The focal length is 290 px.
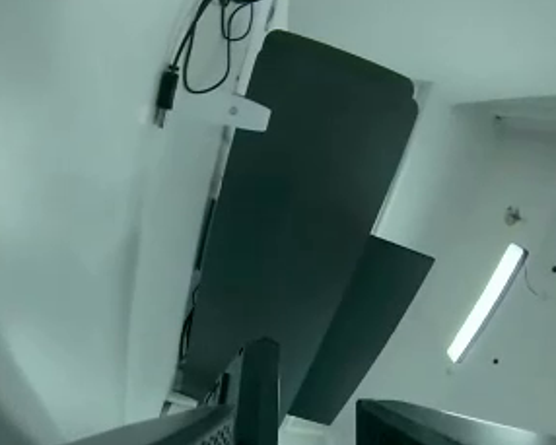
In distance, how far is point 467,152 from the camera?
3305 mm

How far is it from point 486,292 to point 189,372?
286.0cm

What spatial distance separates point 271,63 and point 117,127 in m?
0.304

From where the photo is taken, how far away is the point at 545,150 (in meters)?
2.579

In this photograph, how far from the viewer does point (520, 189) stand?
2.842 meters

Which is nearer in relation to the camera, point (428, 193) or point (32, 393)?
point (32, 393)

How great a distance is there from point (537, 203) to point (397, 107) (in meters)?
3.400

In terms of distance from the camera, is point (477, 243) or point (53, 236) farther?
point (477, 243)

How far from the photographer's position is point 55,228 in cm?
12.2

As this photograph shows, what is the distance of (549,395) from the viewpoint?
1815 mm

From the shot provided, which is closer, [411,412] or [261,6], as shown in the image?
[411,412]

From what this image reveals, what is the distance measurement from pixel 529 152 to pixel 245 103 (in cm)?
389.1

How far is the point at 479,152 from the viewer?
130.38 inches

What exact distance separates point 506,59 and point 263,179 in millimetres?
2326

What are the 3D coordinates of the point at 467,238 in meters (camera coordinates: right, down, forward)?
(2.519, 0.151, 3.490)

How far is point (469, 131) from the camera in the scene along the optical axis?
127.27 inches

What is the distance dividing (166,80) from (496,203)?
406.2cm

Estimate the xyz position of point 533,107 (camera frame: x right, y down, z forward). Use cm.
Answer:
(250.2, -123.5, 230.4)

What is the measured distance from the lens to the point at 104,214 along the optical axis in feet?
0.551

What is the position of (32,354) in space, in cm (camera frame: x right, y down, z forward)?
(-12.2, 6.0, 11.1)

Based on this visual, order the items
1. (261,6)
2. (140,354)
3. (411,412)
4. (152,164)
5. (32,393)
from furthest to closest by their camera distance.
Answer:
1. (261,6)
2. (140,354)
3. (152,164)
4. (32,393)
5. (411,412)

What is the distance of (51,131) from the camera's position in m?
0.105

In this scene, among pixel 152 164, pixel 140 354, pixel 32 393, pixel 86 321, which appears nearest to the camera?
pixel 32 393
